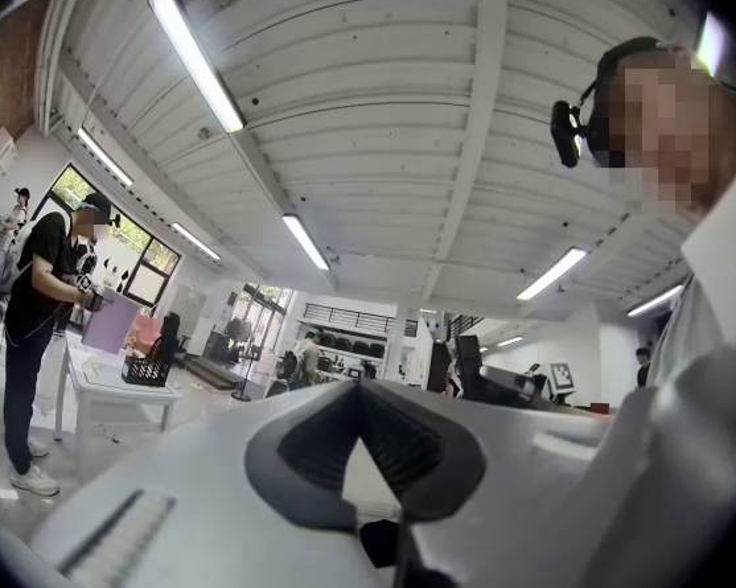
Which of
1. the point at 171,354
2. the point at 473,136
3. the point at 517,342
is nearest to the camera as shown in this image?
the point at 473,136

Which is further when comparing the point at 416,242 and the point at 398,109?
the point at 416,242

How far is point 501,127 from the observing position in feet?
3.377

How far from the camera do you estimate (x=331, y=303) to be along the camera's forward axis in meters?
5.076

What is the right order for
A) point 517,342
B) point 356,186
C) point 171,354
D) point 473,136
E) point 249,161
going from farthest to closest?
point 517,342, point 171,354, point 356,186, point 249,161, point 473,136

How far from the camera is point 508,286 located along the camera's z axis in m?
3.021

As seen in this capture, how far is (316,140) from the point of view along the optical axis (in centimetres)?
141.7

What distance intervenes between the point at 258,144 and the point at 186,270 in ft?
12.893

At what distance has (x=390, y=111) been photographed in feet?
3.695

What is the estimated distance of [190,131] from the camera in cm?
123.8

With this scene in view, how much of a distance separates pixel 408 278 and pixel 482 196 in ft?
6.592

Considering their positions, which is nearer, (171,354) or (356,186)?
(356,186)

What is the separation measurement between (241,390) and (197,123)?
4.352 m

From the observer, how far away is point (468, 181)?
1.372m

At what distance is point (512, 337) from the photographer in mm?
4661

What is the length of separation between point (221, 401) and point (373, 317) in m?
3.747

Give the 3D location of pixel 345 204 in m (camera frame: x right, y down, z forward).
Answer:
(-0.244, -1.016, 2.113)

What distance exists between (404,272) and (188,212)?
378.8 cm

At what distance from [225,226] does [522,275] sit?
4.911 meters

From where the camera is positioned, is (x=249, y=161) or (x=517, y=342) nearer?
(x=249, y=161)

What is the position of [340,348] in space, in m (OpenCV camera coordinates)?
(-0.485, 0.970, 3.469)

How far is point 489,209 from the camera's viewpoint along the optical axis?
69.55 inches

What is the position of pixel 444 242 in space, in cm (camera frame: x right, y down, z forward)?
(90.8, -60.0, 225.0)
